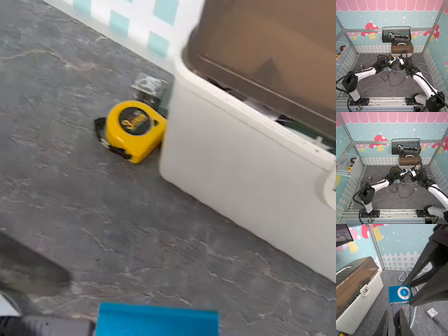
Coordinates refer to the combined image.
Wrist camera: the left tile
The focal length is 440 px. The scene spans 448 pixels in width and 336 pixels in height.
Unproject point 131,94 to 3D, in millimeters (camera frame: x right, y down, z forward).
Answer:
(-44, -75, 513)

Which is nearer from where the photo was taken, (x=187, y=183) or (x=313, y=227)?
(x=313, y=227)

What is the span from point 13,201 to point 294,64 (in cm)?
26.1

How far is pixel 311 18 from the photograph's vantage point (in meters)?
0.28

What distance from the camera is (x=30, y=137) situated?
44.9cm

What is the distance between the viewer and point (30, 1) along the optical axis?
0.58 meters

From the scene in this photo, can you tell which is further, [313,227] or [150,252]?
[150,252]

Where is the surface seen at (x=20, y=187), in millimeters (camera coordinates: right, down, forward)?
(-143, 18, 411)

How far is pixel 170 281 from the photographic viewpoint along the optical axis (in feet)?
1.25

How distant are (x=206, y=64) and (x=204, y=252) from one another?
0.528ft

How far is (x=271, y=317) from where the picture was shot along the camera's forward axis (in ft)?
1.25

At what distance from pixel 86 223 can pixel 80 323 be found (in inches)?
12.03

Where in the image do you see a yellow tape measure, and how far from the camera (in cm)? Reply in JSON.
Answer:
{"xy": [133, 129], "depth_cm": 44.7}

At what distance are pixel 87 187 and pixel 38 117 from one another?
0.10m

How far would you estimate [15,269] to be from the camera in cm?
9.6

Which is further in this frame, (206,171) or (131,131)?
(131,131)

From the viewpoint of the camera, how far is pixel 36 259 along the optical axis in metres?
0.10

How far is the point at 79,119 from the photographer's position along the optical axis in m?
0.48
